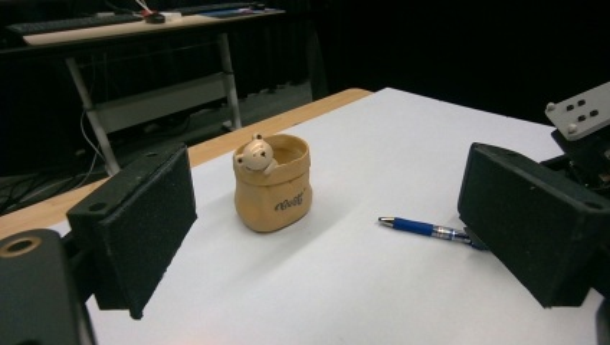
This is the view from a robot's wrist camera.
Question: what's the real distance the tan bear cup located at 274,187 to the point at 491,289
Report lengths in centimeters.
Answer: around 20.8 cm

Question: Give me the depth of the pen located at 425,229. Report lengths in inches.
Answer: around 12.4 in

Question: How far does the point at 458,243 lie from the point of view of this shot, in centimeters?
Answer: around 30.7 cm

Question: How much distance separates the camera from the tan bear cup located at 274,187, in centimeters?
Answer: around 30.0 cm

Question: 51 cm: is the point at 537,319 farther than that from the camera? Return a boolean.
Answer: false

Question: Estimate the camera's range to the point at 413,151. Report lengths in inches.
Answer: around 18.2 in

